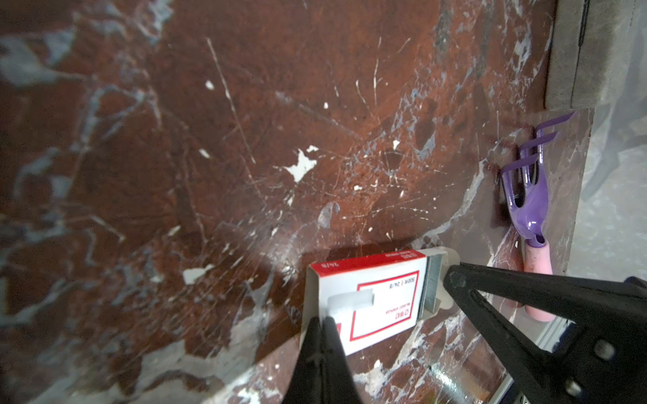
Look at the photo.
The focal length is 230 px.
### Moving the pink handle which way, left or right, would make it more off-centre in the picture? Answer in JSON.
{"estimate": "right"}

### If I rotate the picture 90 degrees clockwise, is the gripper above or below the pink handle? Answer in JSON.
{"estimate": "above"}

